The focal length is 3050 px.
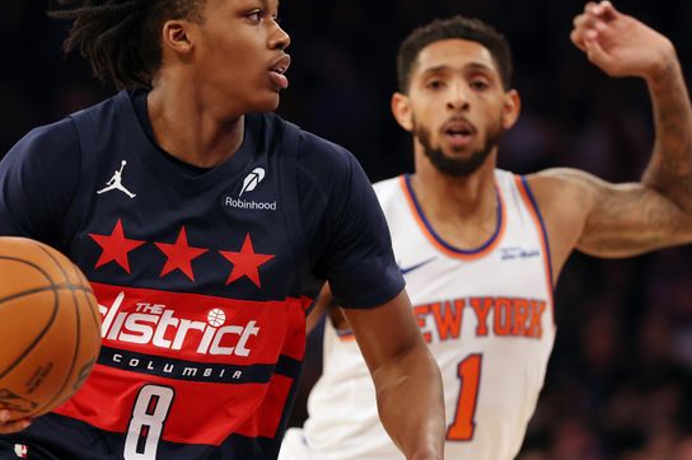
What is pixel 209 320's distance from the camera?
8130mm

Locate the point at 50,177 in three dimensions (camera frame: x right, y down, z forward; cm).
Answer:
(-77, -14, 790)

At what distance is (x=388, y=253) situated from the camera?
869 cm

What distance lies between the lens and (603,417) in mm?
20755

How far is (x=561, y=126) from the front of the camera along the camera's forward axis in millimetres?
24564

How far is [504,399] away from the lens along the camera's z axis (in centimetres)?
1080

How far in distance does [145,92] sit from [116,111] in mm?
325

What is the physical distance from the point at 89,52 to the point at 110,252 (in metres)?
1.00

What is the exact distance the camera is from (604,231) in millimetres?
11628

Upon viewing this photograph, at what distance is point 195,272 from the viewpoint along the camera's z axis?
26.6 ft

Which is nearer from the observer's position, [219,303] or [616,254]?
[219,303]

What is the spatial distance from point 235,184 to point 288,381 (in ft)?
2.33

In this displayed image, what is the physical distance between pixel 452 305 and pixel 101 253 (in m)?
3.00

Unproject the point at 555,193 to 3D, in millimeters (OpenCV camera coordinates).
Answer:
(791, -137, 11547)

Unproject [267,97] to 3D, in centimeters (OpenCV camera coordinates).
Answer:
(-21, -36, 825)

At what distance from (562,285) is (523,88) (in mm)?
3170

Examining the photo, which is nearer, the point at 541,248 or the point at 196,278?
the point at 196,278

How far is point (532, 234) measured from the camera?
11.2 metres

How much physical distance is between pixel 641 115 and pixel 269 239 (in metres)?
16.4

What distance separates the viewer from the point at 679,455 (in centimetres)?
1873

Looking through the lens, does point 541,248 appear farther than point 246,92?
Yes
